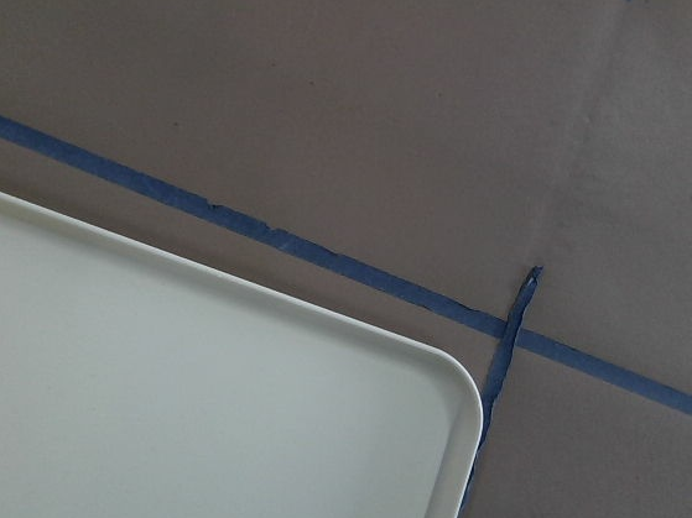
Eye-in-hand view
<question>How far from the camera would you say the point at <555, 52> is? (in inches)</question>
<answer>12.7 in.</answer>
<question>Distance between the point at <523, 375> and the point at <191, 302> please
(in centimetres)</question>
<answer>17.1 cm.</answer>
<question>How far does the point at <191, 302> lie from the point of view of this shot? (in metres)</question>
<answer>0.272 m.</answer>
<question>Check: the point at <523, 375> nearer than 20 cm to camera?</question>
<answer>Nope.</answer>
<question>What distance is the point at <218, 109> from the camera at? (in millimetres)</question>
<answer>287 mm.</answer>
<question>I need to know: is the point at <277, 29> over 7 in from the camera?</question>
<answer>Yep.</answer>
